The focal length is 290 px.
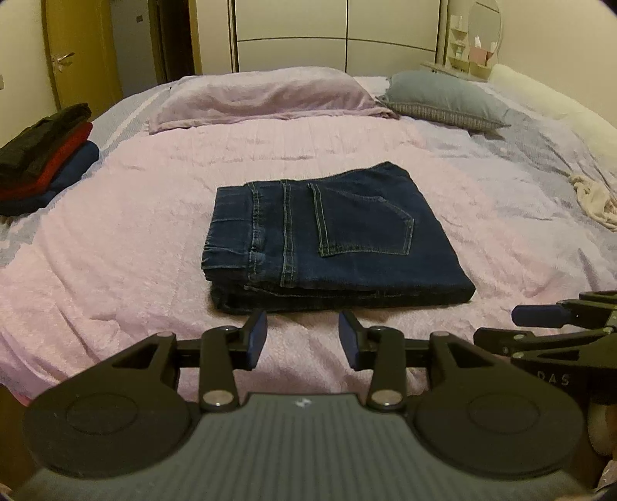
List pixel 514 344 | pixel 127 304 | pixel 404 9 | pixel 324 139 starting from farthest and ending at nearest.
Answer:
1. pixel 404 9
2. pixel 324 139
3. pixel 127 304
4. pixel 514 344

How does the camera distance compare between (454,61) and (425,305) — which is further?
(454,61)

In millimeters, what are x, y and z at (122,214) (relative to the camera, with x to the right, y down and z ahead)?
(-298, -52, 395)

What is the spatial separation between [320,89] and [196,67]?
5.390 feet

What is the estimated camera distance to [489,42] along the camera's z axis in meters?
1.270

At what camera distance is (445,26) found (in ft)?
5.414

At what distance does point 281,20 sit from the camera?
1.636 meters

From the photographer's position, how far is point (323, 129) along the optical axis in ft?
2.235

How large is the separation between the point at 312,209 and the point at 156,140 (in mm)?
557

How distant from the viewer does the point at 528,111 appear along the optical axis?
2.569 ft

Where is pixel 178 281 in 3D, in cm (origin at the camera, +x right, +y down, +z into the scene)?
(-13.9, 3.7, 29.1)

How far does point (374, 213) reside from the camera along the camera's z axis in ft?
1.152

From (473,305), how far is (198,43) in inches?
92.49

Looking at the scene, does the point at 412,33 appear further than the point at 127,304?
Yes

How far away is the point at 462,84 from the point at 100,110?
2.290 metres

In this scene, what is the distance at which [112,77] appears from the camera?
1586mm

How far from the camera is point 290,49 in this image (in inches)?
70.82

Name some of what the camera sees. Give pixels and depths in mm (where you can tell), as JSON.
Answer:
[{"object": "grey pillow", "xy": [444, 98], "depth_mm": 705}, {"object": "pink pillow", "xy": [262, 96], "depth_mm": 733}, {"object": "crumpled pale cloth", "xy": [594, 197]}, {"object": "pink bedspread", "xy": [116, 239], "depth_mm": 346}]
